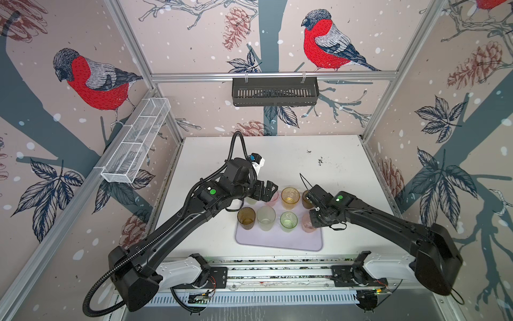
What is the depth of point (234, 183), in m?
0.531
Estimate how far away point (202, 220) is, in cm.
46.9
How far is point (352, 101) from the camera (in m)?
1.084
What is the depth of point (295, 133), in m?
1.248
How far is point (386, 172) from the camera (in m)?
1.066
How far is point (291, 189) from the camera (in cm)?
88.8
